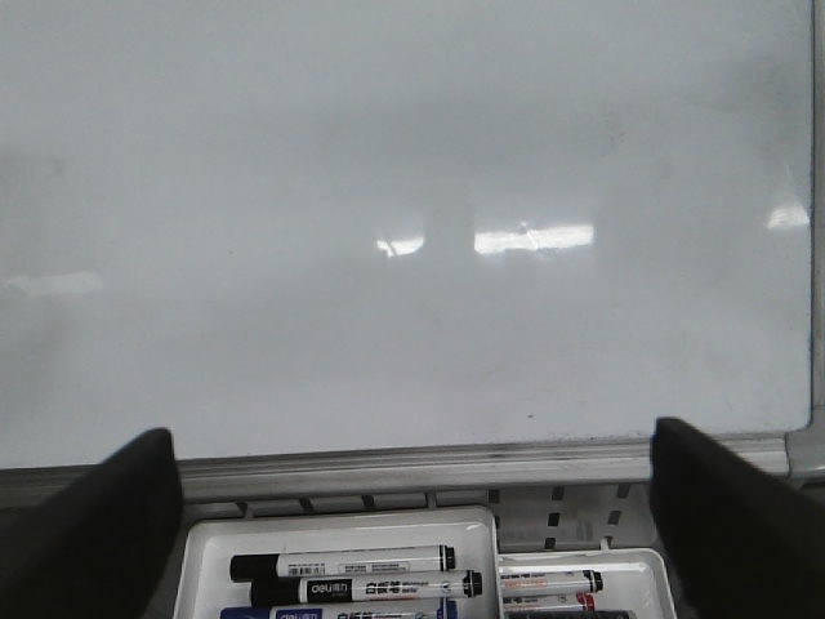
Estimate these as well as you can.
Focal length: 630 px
Q: lateral offset of the whiteboard located at <322, 225> from the end effector's fingertips.
a: 3.8 centimetres right
b: 3.8 centimetres left
A: b
Q: Where is the marker located at <426, 557> left-right relative to the gripper fingers, and how far?
A: 0.8 centimetres right.
Q: Ignoring left-right and up-down, how far ahead of the fingers along the gripper's axis is the marker located at <426, 557>?
a: 10.3 centimetres
b: 21.9 centimetres
c: 4.9 centimetres
d: 46.4 centimetres
A: b
Q: Distance from the jaw tips to the whiteboard located at <322, 225> along the approach axis?
a: 25.5 centimetres
b: 16.2 centimetres
c: 10.3 centimetres
A: b
